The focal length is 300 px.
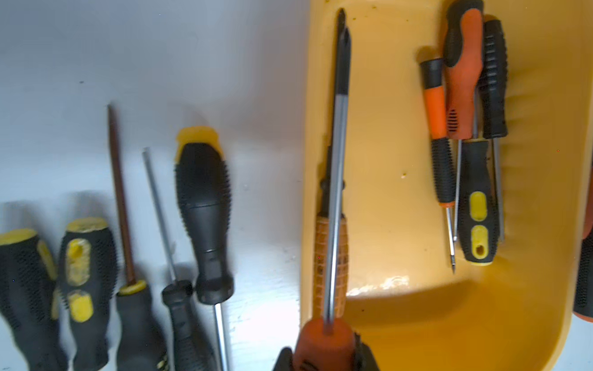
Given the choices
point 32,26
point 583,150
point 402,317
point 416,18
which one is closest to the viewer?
point 583,150

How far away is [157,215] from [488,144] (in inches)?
8.80

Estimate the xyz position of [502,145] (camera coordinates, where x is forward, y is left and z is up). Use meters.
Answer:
(0.198, -0.145, 0.026)

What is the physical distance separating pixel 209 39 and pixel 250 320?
169 millimetres

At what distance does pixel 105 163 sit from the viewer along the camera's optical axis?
0.602ft

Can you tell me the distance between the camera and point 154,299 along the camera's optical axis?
195 mm

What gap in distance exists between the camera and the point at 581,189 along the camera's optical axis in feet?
0.50

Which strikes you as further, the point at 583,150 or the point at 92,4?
the point at 92,4

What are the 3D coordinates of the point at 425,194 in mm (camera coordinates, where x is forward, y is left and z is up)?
(209, -94, -6)

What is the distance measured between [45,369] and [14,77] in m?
0.15

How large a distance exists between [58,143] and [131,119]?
4.0 centimetres

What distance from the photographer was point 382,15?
0.630 ft

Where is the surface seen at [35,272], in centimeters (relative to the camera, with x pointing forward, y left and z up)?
(16.6, 13.3, -4.2)

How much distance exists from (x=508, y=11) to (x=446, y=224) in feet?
0.44

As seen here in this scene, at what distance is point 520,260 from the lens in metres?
0.19

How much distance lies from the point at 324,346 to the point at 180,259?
0.14 metres

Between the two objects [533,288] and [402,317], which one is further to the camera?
[402,317]

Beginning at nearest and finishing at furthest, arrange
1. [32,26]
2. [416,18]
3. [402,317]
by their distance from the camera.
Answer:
[32,26], [416,18], [402,317]

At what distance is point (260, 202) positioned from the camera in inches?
7.78

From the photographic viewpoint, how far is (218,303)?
18.0 cm

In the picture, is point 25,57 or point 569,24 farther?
point 25,57

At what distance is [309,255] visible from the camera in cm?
13.8

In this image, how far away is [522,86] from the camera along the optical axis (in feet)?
0.59
